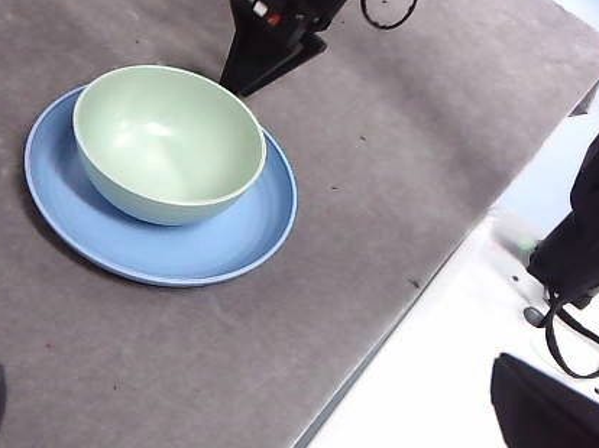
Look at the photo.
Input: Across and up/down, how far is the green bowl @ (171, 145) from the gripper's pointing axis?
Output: 6.4 cm left; 5.7 cm down.
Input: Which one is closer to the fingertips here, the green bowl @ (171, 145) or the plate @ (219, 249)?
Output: The plate.
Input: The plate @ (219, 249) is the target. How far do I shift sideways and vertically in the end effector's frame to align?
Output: 2.4 cm left; 11.7 cm down.
